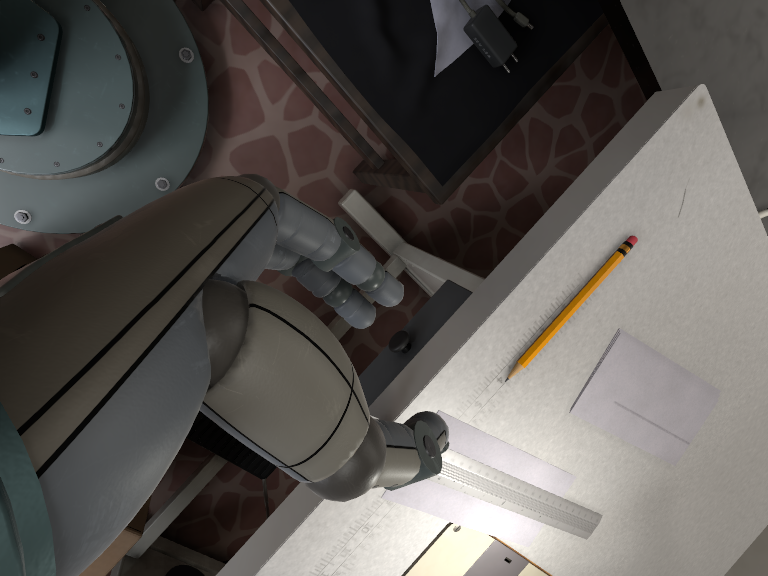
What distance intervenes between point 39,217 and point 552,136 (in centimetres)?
119.6

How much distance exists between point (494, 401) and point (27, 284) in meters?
0.319

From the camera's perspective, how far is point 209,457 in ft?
3.236

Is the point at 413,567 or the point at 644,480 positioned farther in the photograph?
the point at 644,480

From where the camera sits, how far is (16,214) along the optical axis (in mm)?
774

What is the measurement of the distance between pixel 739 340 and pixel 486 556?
32.3 centimetres

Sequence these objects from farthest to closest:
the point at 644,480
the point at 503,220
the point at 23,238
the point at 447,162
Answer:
the point at 503,220 > the point at 23,238 > the point at 447,162 > the point at 644,480

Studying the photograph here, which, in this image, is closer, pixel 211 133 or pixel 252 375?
pixel 252 375

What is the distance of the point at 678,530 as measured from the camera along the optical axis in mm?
478

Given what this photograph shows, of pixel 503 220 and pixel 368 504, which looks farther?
pixel 503 220

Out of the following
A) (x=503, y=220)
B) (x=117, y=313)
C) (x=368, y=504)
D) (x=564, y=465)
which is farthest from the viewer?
(x=503, y=220)

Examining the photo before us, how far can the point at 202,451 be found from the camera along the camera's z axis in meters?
1.072

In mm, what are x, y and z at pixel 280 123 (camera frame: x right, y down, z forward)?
(-226, -359, 928)

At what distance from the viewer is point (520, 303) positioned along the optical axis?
31.8 centimetres

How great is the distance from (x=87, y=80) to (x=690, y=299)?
884 millimetres

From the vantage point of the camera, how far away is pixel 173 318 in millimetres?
69

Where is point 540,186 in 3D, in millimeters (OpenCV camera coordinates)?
(438, -284, 1193)

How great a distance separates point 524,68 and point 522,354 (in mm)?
492

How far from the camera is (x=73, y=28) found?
66.5cm

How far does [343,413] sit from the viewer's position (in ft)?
0.301

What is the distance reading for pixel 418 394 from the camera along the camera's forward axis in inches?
12.19

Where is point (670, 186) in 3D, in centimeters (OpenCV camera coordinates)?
(22.6, -8.0, 33.6)

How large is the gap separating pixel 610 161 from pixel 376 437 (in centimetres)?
31.9
